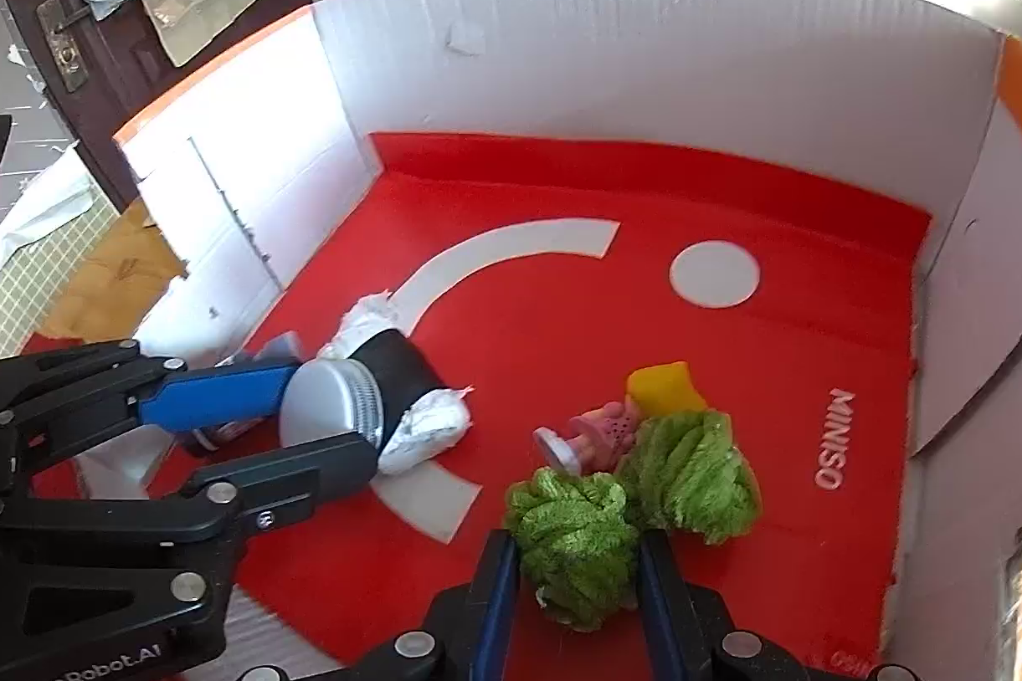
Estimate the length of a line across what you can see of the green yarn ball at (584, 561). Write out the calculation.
Physical span ≈ 3.7 cm
Opposite edges: (549, 467), (606, 619)
Apparent span = √((606 − 549)² + (619 − 467)²) = 162 px
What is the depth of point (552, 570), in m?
0.108
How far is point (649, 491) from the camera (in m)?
0.116
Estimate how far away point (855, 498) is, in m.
0.131
